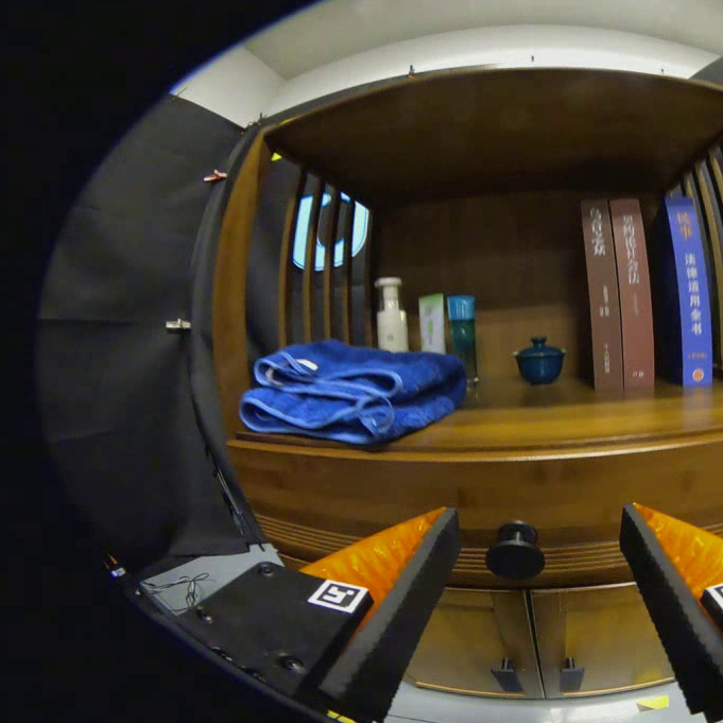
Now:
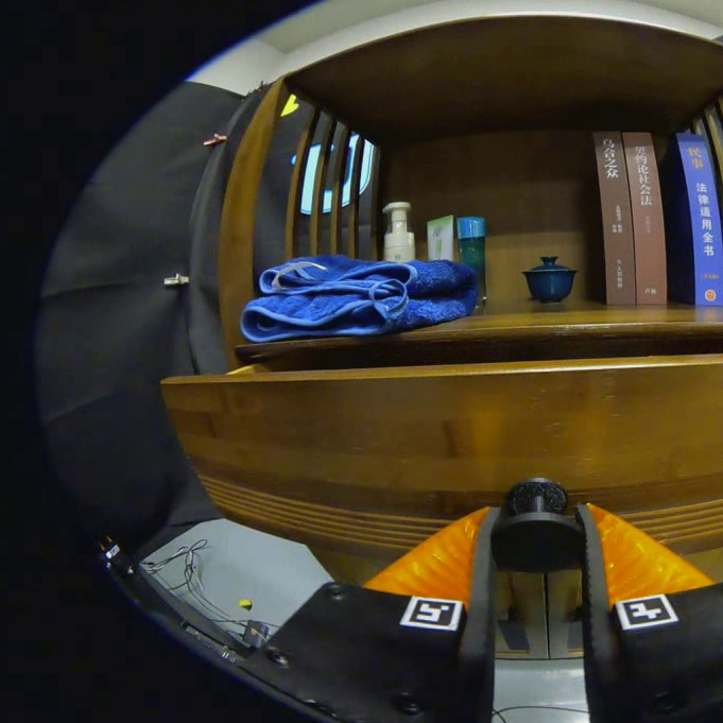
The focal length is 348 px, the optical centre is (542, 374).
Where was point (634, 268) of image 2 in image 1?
[621, 352]
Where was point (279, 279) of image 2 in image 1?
[273, 372]
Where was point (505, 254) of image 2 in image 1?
[496, 329]
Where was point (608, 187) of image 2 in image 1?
[596, 265]
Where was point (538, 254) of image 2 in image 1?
[529, 333]
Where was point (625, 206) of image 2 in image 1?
[612, 286]
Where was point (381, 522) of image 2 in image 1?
hidden
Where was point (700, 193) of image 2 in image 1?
[688, 266]
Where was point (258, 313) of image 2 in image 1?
[255, 405]
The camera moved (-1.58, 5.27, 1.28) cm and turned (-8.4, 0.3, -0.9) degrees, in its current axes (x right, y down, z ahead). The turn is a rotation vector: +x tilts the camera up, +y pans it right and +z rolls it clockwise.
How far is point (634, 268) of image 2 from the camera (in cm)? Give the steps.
Match in image 1: (621, 352)
Lens distortion: too large to triangulate
Depth by eye ≈ 38.0 cm
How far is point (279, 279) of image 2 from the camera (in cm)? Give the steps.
Match in image 1: (273, 372)
Lens distortion: too large to triangulate
Depth by eye ≈ 22.1 cm
